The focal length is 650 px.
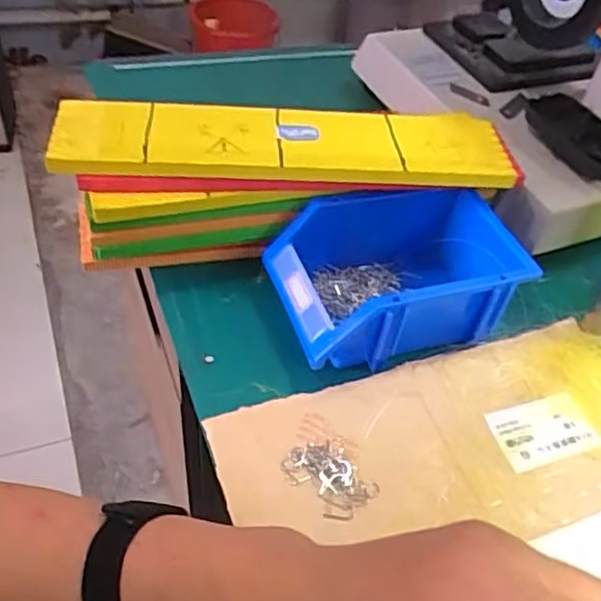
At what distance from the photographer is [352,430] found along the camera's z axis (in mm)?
464

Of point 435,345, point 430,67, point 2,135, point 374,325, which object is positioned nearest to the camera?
point 374,325

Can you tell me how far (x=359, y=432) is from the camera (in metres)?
0.463

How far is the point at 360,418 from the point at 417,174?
199 millimetres

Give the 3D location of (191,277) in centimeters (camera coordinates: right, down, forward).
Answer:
(-9.6, -2.0, 57.5)

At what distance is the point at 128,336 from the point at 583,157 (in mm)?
1242

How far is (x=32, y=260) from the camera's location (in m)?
1.724

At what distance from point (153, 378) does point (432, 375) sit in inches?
42.13

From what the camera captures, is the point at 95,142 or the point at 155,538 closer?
the point at 155,538

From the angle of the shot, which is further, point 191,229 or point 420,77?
point 420,77

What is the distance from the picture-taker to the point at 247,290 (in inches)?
22.12

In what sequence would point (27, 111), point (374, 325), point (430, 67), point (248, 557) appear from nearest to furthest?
point (248, 557)
point (374, 325)
point (430, 67)
point (27, 111)

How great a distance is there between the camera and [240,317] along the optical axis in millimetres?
541

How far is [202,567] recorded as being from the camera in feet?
0.872

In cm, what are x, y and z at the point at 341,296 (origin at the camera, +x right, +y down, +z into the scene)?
(3.6, -0.3, 56.5)

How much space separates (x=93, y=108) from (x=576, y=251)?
45.5 cm

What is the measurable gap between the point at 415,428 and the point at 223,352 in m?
0.160

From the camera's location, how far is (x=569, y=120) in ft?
2.042

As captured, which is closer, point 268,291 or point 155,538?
point 155,538

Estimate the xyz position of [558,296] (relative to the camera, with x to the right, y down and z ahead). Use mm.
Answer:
(219, -3, 545)

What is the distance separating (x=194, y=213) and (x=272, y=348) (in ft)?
0.403

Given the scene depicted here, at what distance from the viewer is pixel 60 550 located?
0.305 meters

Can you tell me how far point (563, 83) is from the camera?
73.2cm
